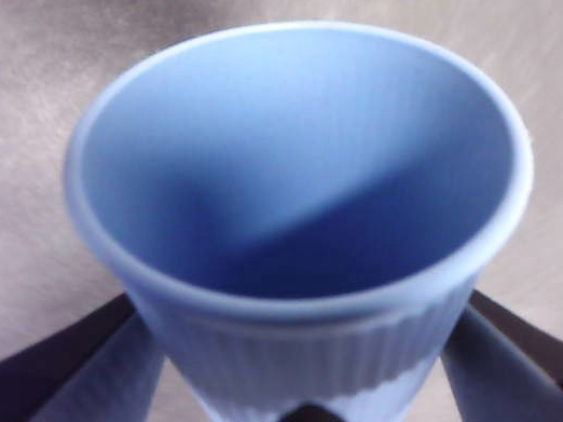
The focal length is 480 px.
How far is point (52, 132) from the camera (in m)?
0.192
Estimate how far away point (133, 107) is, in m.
0.092
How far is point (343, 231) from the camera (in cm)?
13.5
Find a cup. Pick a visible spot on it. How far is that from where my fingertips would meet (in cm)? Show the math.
Where the fingertips would meet: pixel (303, 280), depth ≈ 13.4 cm
Cup: pixel (296, 199), depth ≈ 13.2 cm
Forward = object depth − fingertip depth = 13.2 − 13.4 = -0.2 cm
Right of the fingertips ≈ -0.2 cm
Down from the fingertips ≈ -2.2 cm
Distance = √(forward² + right² + down²) = √((-0.2)² + (-0.2)² + (-2.2)²) = 2.2 cm
